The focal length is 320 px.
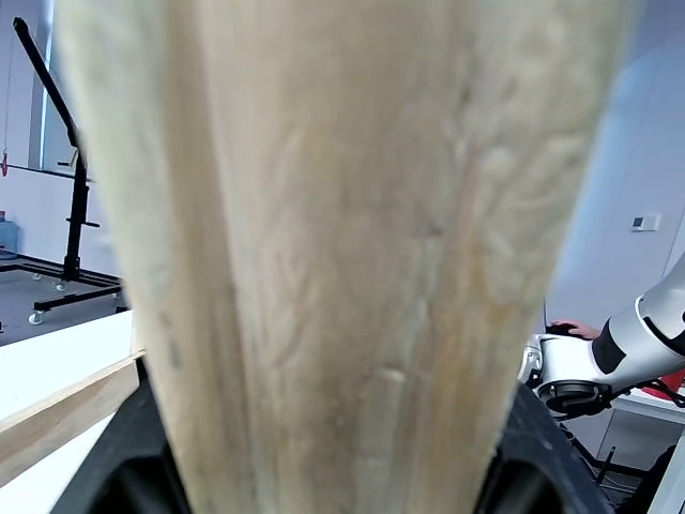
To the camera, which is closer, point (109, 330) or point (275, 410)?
point (275, 410)

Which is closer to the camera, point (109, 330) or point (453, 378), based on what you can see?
point (453, 378)

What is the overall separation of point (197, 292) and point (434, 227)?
4.3cm

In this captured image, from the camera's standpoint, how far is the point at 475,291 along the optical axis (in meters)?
0.06

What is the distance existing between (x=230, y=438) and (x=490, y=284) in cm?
5.7

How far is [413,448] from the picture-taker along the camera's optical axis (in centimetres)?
6.3

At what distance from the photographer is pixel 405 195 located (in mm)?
54

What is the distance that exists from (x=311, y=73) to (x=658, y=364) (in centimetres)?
41.7

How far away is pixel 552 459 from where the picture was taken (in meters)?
0.06

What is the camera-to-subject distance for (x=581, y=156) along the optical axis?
55 millimetres

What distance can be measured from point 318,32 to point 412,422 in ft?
0.22

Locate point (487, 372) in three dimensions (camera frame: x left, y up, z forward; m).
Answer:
(-0.027, -0.017, 0.061)

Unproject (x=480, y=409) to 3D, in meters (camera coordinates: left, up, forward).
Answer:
(-0.026, -0.025, 0.062)

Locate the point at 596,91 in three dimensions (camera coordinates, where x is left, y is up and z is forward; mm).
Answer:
(-42, 31, 53)

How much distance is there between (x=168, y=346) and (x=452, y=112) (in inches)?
2.49

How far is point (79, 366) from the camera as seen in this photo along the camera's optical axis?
43.0cm

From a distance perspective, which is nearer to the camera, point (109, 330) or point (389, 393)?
point (389, 393)

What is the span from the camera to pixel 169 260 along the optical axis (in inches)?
2.26

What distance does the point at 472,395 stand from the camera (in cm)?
6.2

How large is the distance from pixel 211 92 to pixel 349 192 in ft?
0.09

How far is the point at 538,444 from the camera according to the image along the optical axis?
63mm
